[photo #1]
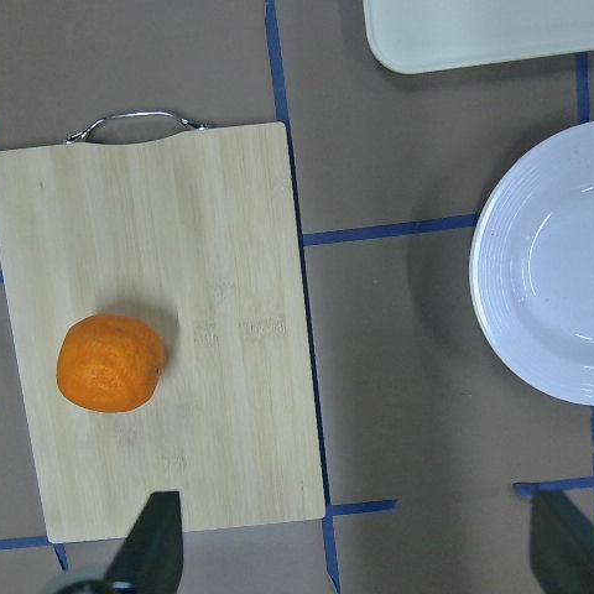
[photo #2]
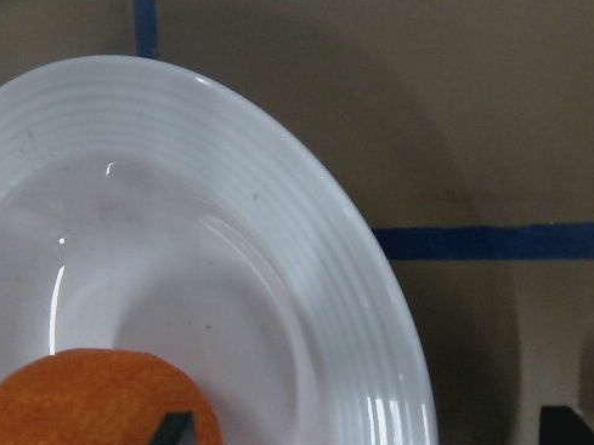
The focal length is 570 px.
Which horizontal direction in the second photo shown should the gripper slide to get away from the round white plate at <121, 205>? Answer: right
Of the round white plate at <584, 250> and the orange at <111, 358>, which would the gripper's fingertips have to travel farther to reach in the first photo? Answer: round white plate
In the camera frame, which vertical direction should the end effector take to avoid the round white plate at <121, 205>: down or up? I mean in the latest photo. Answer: down
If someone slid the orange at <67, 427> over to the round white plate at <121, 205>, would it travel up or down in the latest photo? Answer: up
